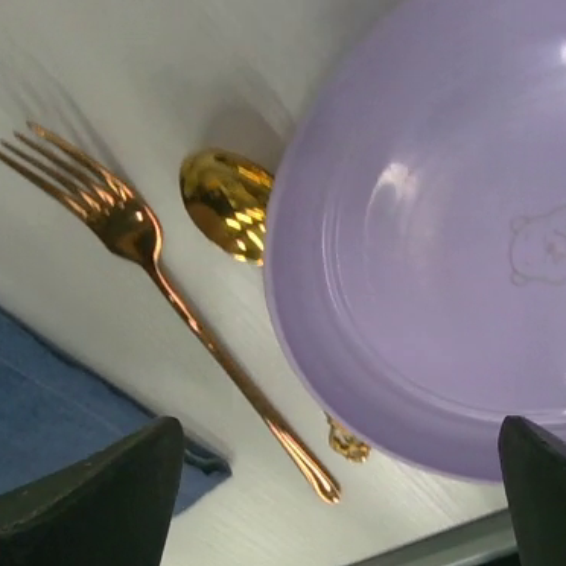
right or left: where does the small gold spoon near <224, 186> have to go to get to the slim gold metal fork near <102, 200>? left
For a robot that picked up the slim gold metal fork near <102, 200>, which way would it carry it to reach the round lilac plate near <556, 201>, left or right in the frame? right
